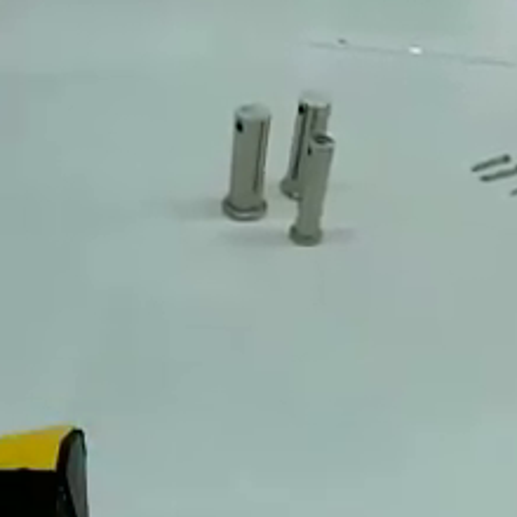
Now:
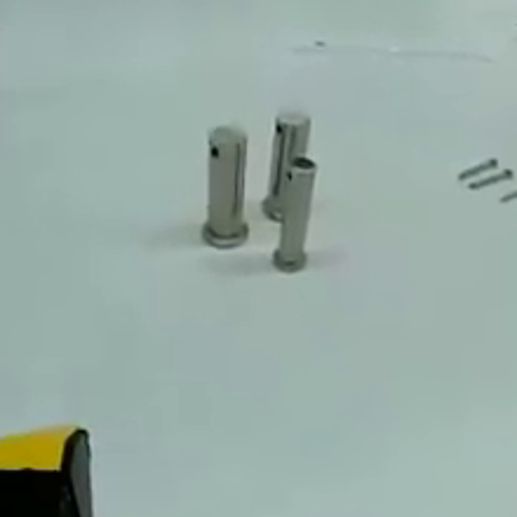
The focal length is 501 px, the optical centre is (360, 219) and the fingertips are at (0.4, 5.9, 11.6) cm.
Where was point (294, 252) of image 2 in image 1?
[311, 228]
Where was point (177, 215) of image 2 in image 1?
[197, 189]
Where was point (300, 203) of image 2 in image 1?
[317, 179]
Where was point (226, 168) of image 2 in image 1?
[249, 143]
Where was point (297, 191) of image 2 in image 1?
[315, 167]
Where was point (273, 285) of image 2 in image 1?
[290, 260]
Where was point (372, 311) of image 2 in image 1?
[384, 288]
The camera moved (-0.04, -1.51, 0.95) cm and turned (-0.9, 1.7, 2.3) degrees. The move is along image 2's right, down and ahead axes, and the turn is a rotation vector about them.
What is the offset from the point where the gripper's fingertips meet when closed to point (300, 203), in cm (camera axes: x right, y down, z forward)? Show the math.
Match in image 1: (317, 179)
Lens distortion: small
Corrected for the turn = (317, 179) rotated by (0.9, -1.7, -2.3) degrees = (300, 173)
Disparity in y = 173 − 203 = -30 px
Pixels from centre = 173 − 219 = -46 px
Depth = (focal length × move down − pixels from centre × move ahead) ÷ disparity = (501 × (-1.51) − (-46) × 0.95) ÷ (-30) = (-756.51 − (-43.7)) ÷ (-30) = -712.81 ÷ (-30) = 23.8 cm
Right of the camera = (x − centre x) × depth ÷ focal length = (300 − 360) × 23.8 ÷ 501 = -2.9 cm
Down from the camera = (y − centre y) × depth ÷ focal length = (203 − 219) × 23.8 ÷ 501 = -0.8 cm
Offset = (right, down, depth) − fingertips = (-2.9, -0.8, 23.8) − (0.4, 5.9, 11.6) = (-3.3, -6.7, 12.2) cm
Would the fingertips close on that exact spot? no
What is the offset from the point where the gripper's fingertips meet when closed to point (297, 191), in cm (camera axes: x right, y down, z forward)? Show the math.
Match in image 1: (315, 167)
Lens distortion: small
Corrected for the turn = (315, 167) rotated by (0.9, -1.7, -2.3) degrees = (298, 161)
Disparity in y = 161 − 191 = -30 px
Pixels from centre = 161 − 219 = -58 px
Depth = (focal length × move down − pixels from centre × move ahead) ÷ disparity = (501 × (-1.51) − (-58) × 0.95) ÷ (-30) = (-756.51 − (-55.1)) ÷ (-30) = -701.41 ÷ (-30) = 23.4 cm
Right of the camera = (x − centre x) × depth ÷ focal length = (297 − 360) × 23.4 ÷ 501 = -2.9 cm
Down from the camera = (y − centre y) × depth ÷ focal length = (191 − 219) × 23.4 ÷ 501 = -1.3 cm
Offset = (right, down, depth) − fingertips = (-2.9, -1.3, 23.4) − (0.4, 5.9, 11.6) = (-3.3, -7.2, 11.8) cm
Would the fingertips close on that exact spot? no
